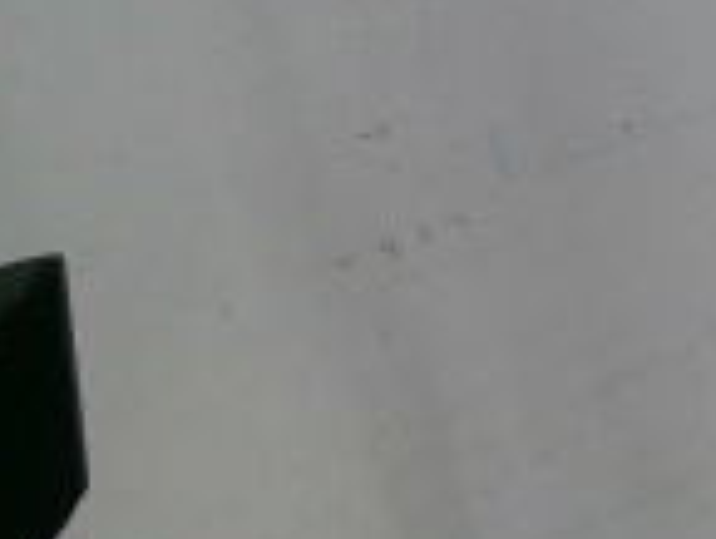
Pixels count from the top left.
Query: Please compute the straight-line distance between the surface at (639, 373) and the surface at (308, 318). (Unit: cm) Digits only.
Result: 8.3
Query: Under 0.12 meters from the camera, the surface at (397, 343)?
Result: no
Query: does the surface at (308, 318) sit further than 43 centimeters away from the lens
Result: no
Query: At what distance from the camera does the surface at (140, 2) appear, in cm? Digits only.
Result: 25.0
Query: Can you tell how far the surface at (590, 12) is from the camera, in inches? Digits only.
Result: 10.2
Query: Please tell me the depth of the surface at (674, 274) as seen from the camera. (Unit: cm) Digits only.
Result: 26.4
